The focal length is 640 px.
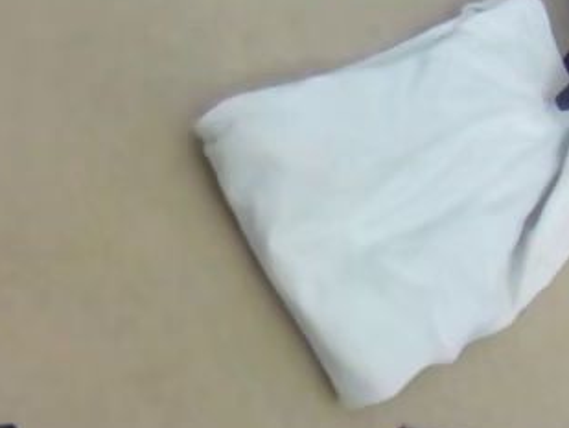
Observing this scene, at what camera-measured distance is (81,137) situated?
285 millimetres

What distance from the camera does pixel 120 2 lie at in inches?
12.71

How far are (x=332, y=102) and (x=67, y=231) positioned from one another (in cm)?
16.1

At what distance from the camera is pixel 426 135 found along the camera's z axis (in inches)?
14.70

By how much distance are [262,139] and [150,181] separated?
0.06 meters

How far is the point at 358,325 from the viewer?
302 millimetres

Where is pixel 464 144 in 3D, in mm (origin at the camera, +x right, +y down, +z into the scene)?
(113, -44, 387)

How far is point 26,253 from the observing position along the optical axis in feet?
0.83

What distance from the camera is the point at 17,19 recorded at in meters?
0.29

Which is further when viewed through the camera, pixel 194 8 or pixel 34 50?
pixel 194 8

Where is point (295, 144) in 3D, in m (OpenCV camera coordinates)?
(0.006, -0.035, 0.326)

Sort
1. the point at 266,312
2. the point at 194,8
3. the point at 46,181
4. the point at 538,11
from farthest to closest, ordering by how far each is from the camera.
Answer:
the point at 538,11, the point at 194,8, the point at 266,312, the point at 46,181

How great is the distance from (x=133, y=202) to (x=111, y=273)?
3.7cm

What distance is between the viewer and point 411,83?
380mm

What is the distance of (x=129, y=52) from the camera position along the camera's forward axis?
314mm

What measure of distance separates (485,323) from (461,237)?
0.05 m

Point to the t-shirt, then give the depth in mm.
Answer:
(411, 187), 363 mm

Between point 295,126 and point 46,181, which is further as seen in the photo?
point 295,126
